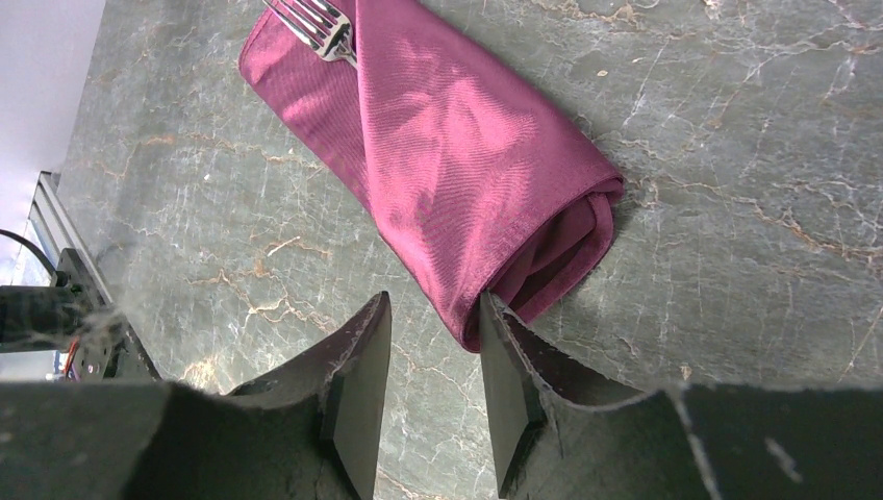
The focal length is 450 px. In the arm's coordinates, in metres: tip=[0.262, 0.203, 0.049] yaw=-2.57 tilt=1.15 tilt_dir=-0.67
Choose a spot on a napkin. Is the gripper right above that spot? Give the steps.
Napkin: at (485, 186)
Going straight down, the gripper lands at: (468, 304)
Error right in the image: about 0.007 m
Error up in the image: about 0.044 m
Image right, in the arm's axes = (cos(yaw), sin(yaw)) = (cos(-2.57), sin(-2.57)) = (-0.841, -0.541)
Image up, in the arm's axes = (-sin(yaw), cos(yaw)) = (0.541, -0.841)
Move = error right * image right + error up * image up = 0.007 * (-0.841, -0.541) + 0.044 * (0.541, -0.841) = (0.018, -0.041) m
Goal = tip + move = (0.262, 0.203) + (0.018, -0.041) = (0.280, 0.162) m
Distance to move = sqrt(0.018^2 + (-0.041)^2) = 0.045 m
Lined up (within 0.02 m)? 0.045 >= 0.02, so no
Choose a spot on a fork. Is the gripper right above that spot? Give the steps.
Fork: at (323, 31)
Going straight down, the gripper lands at: (468, 304)
Error right in the image: about -0.091 m
Error up in the image: about 0.147 m
Image right, in the arm's axes = (cos(yaw), sin(yaw)) = (cos(-2.57), sin(-2.57)) = (-0.841, -0.541)
Image up, in the arm's axes = (-sin(yaw), cos(yaw)) = (0.541, -0.841)
Move = error right * image right + error up * image up = -0.091 * (-0.841, -0.541) + 0.147 * (0.541, -0.841) = (0.156, -0.074) m
Goal = tip + move = (0.262, 0.203) + (0.156, -0.074) = (0.418, 0.129) m
Distance to move = sqrt(0.156^2 + (-0.074)^2) = 0.173 m
Lined up (within 0.02 m)? 0.173 >= 0.02, so no
